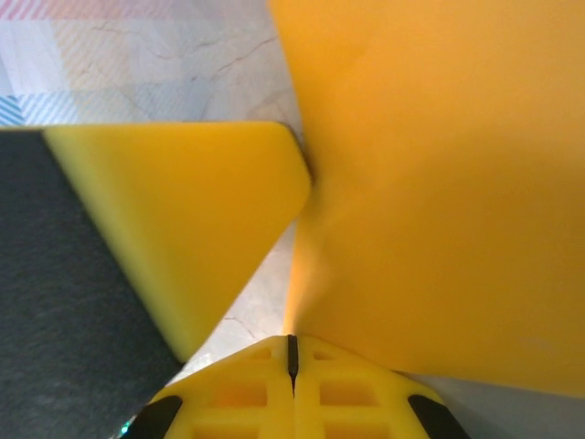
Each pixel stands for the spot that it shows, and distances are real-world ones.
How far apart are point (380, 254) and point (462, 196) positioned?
0.02m

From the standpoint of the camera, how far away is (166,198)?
4.8 cm

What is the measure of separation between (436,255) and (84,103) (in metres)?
0.20

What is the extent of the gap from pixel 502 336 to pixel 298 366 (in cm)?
3.8

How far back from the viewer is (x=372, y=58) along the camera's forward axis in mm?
55

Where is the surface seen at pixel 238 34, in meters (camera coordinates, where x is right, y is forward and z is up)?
(-0.011, 0.077, 0.040)

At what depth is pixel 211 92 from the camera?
0.09 metres

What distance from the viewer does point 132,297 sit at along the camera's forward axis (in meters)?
0.05

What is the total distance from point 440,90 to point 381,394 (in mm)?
51

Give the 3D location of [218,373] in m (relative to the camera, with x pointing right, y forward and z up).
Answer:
(-0.014, 0.071, -0.030)

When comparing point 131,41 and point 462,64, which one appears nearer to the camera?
point 462,64

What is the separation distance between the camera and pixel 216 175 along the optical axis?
0.177 feet

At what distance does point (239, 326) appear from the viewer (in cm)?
12.8

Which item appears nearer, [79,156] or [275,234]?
[79,156]

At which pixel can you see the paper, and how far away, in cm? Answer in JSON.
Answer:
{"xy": [439, 182], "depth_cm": 5.3}

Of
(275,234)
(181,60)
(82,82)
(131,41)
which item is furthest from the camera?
(82,82)

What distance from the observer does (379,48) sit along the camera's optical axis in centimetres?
5.3

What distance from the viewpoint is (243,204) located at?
0.188ft
